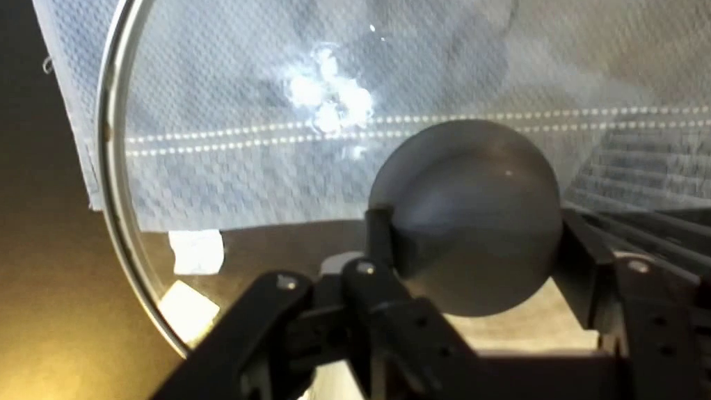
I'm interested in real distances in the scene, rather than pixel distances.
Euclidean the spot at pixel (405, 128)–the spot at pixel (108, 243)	0.224m
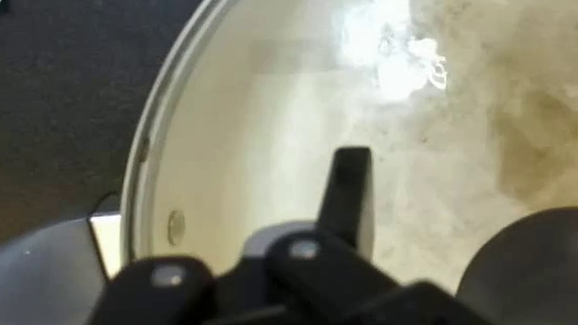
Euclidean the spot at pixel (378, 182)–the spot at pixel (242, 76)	0.075m
